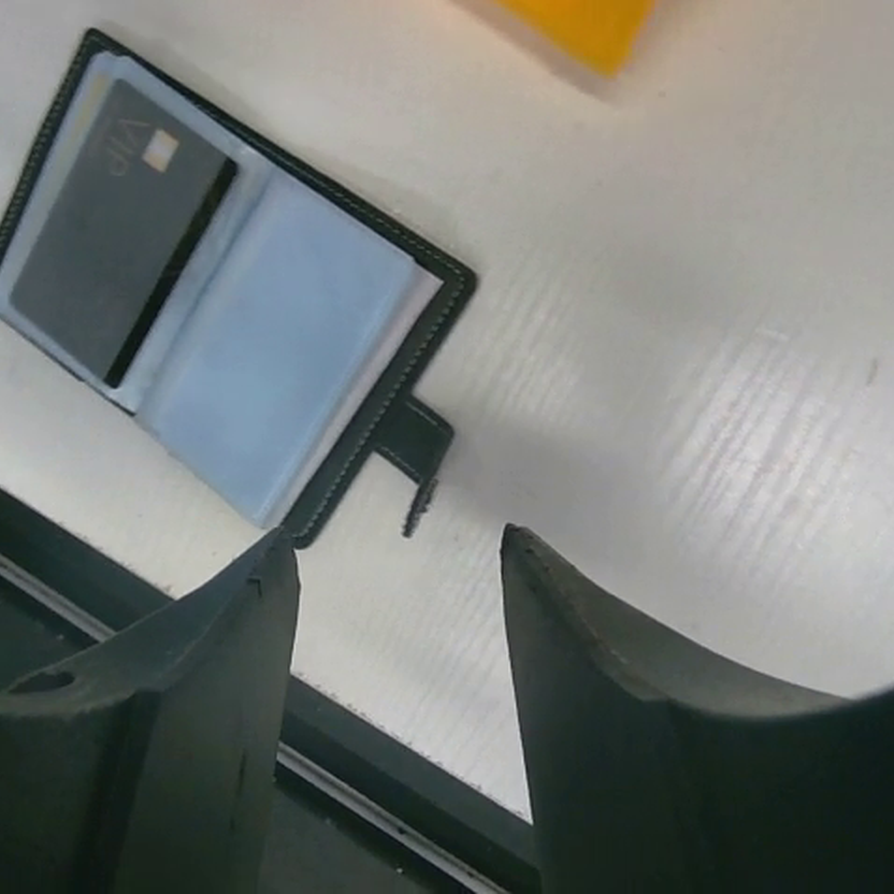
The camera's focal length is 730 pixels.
Would someone be mistaken to describe the card holder at (210, 374) as bigger than the dark grey card at (139, 197)?
No.
Is the right half of the image free of the dark grey card at (139, 197)?
Yes.
Was the camera aimed too far left to have the card holder at (210, 374) centred?
No.
Placing a thin print of this photo face down on a lightbox and looking down through the paper, which side would the dark grey card at (139, 197) appear on: right or left?
Right.
If a lid made to fit the dark grey card at (139, 197) were put over the card holder at (210, 374), would it be too small?
Yes.
